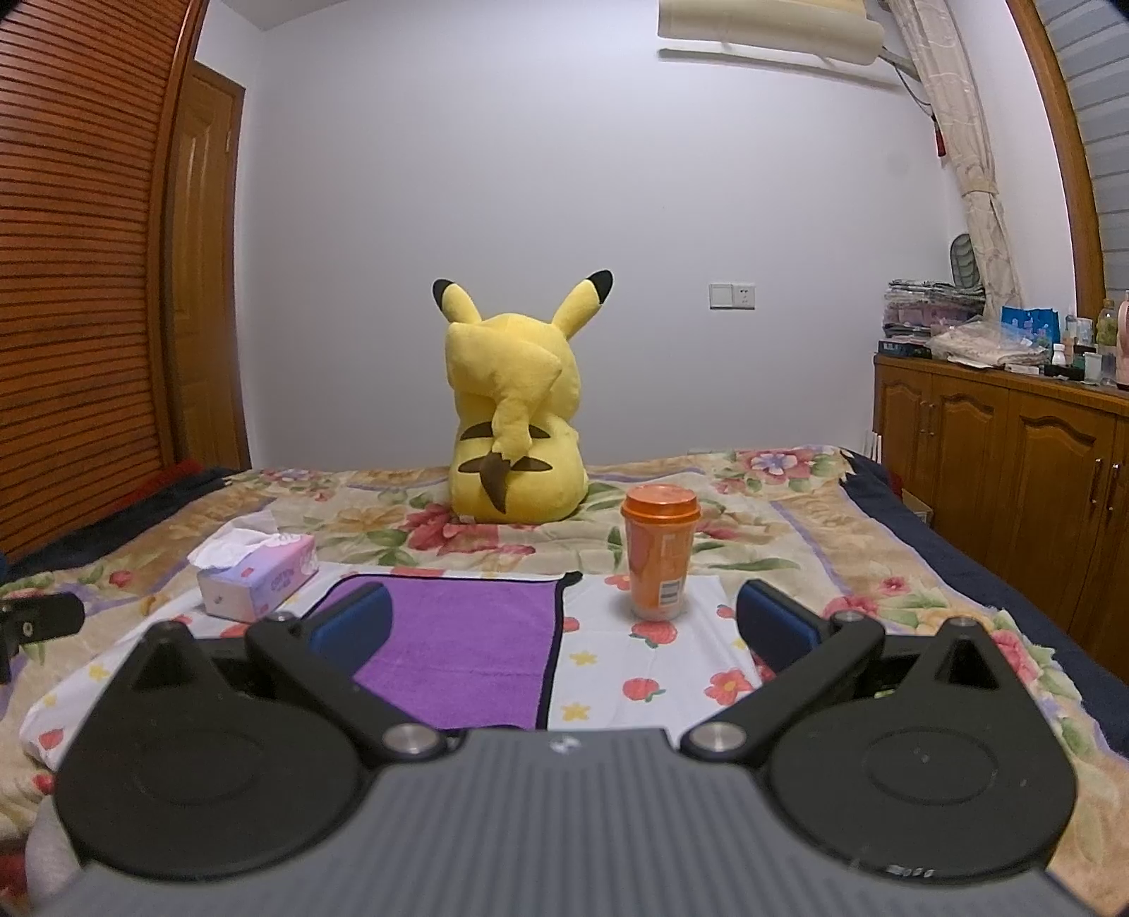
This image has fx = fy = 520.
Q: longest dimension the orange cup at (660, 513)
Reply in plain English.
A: Taking its longest dimension, the orange cup at (660, 513) measures about 14.2 cm.
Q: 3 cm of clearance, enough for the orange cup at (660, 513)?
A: no
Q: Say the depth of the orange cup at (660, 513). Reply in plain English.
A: From where the picture was taken, the orange cup at (660, 513) is about 49.5 cm away.
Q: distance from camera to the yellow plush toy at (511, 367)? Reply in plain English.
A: The yellow plush toy at (511, 367) appears at a camera distance of 79.4 cm.
